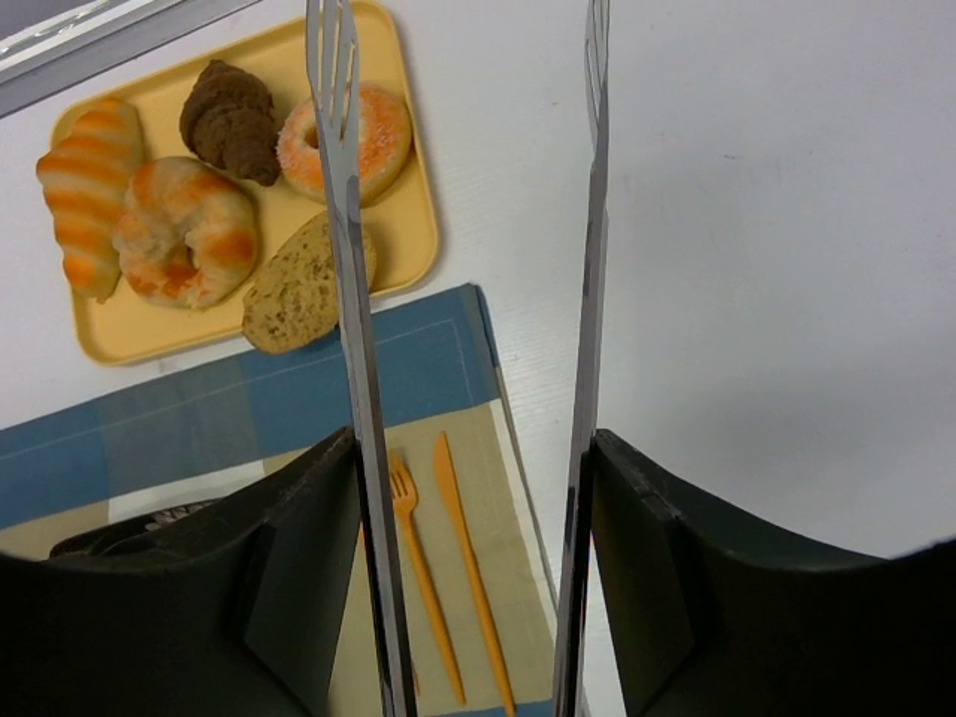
If this image were shown on a transparent display and viewed from its back, is the seeded bread slice @ 290,302 to the left or right of the brown croissant @ 84,172? Left
In a left-right mirrored copy of the photo, which side of the sugared doughnut @ 383,123 is the brown croissant @ 84,172 on, left or right? Right
I want to add a text label beside the sugared doughnut @ 383,123 on its side facing the gripper. Should it go to the left or right of the sugared doughnut @ 383,123? Right
